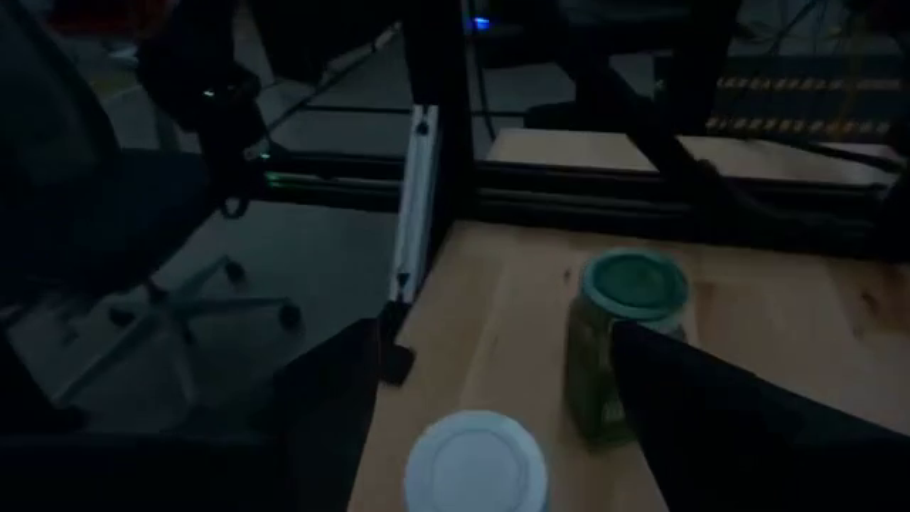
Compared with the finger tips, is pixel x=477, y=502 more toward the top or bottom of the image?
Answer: Bottom
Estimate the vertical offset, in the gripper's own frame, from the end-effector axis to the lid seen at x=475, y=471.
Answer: Down: 5.4 cm
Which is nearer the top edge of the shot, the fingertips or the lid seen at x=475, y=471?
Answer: The fingertips
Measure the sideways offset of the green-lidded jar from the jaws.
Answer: Right: 6.1 cm
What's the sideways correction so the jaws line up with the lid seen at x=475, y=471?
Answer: Left: 0.6 cm
